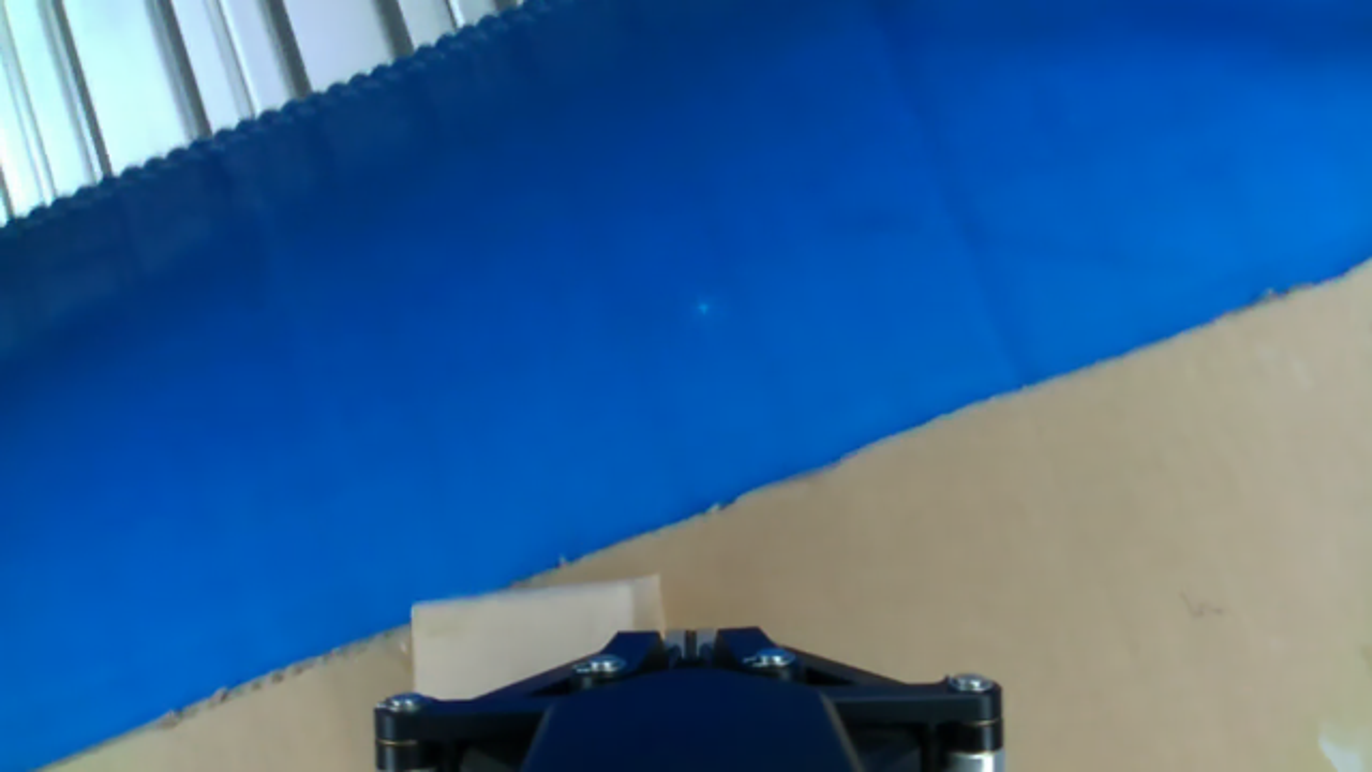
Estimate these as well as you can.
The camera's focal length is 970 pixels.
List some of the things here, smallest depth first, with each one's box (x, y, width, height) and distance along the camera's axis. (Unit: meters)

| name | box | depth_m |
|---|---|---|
| beige rectangular block | [412, 577, 253, 122] | 0.253 |
| blue fabric sheet | [0, 0, 1372, 772] | 0.332 |

